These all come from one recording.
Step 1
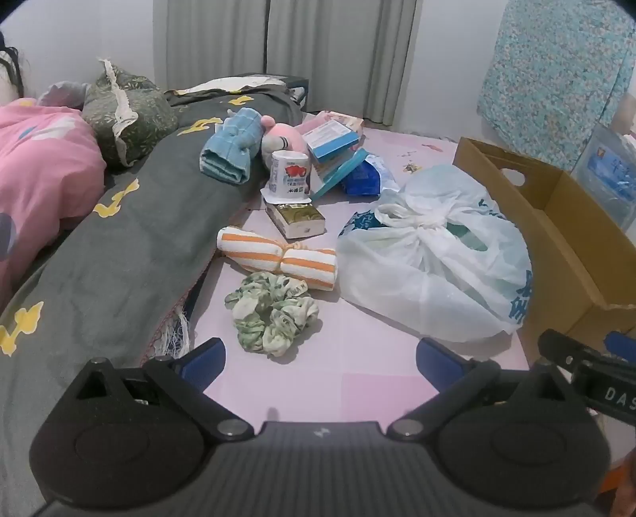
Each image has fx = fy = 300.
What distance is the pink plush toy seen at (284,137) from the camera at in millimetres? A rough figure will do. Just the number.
377
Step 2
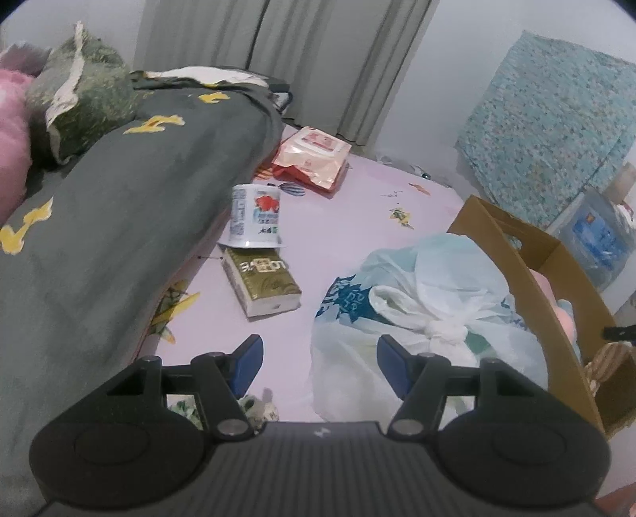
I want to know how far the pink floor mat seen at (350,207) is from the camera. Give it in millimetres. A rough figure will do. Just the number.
458
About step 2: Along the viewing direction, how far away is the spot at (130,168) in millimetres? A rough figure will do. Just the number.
214
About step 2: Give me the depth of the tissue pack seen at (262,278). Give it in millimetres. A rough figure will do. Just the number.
253
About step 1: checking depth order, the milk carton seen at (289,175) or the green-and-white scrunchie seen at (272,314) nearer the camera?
green-and-white scrunchie
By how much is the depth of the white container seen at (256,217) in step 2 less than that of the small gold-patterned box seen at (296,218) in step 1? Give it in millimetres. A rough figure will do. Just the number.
83
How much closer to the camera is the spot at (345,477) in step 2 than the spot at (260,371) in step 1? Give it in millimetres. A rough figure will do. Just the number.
198
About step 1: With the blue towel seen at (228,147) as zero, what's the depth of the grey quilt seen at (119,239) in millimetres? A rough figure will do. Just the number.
-96
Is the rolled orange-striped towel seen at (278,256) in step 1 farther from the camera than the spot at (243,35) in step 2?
No.
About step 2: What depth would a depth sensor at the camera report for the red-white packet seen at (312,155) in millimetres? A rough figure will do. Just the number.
440
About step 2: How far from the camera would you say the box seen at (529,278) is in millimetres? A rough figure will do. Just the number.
259
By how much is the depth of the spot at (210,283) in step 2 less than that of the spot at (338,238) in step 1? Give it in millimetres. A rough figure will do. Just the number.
84
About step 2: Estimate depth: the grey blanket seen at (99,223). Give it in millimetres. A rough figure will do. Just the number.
171
